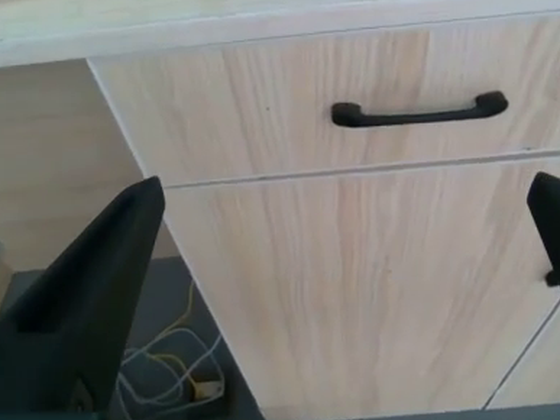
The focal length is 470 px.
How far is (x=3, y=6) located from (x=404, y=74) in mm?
289

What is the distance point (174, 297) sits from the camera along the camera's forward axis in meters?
1.27

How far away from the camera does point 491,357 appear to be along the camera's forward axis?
809 mm

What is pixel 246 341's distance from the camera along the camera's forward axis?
2.312 feet

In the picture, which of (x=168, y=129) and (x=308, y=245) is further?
(x=308, y=245)

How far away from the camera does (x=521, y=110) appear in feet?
1.23

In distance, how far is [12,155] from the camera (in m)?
1.07

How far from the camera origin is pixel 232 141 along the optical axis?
1.288ft

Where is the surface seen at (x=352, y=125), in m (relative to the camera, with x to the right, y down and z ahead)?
(0.056, -0.064, 0.360)

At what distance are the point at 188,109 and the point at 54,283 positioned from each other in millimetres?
291

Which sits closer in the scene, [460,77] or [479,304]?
[460,77]

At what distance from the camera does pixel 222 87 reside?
34.6 cm

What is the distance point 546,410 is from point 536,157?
0.79 meters

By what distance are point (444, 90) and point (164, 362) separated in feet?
3.38

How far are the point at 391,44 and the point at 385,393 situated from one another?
767 mm

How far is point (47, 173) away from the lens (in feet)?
3.63

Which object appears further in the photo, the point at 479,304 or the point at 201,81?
the point at 479,304

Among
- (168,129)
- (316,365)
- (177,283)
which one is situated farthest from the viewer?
(177,283)

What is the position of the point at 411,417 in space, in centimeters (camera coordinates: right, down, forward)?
(28.8, 45.4, 101.9)

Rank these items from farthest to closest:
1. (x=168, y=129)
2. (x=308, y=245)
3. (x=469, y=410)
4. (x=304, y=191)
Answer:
(x=469, y=410) > (x=308, y=245) > (x=304, y=191) > (x=168, y=129)

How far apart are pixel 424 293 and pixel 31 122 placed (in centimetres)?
83.7

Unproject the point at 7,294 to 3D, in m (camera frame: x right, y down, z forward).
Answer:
(-0.732, 0.229, 1.341)

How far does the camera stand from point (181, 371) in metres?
1.16
